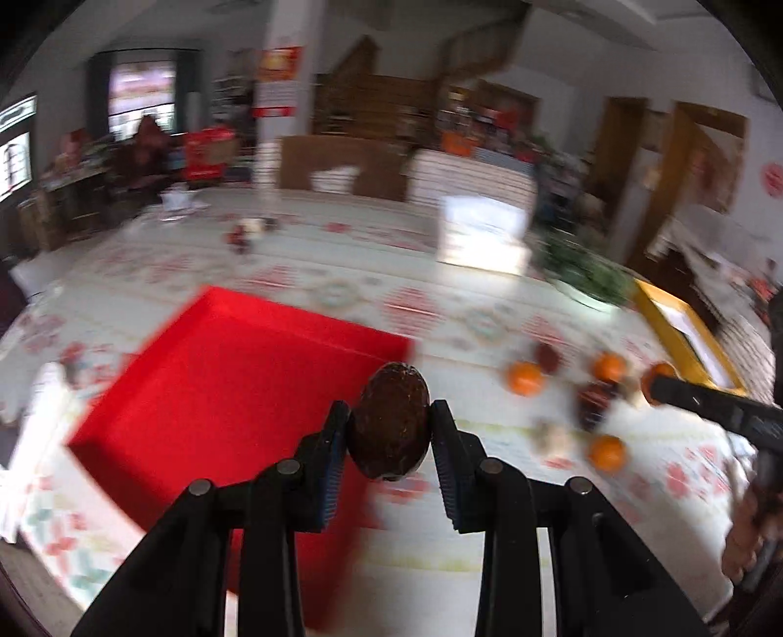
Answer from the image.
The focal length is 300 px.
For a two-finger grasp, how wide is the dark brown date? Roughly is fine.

3cm

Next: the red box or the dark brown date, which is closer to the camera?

the dark brown date

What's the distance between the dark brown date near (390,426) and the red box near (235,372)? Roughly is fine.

20cm

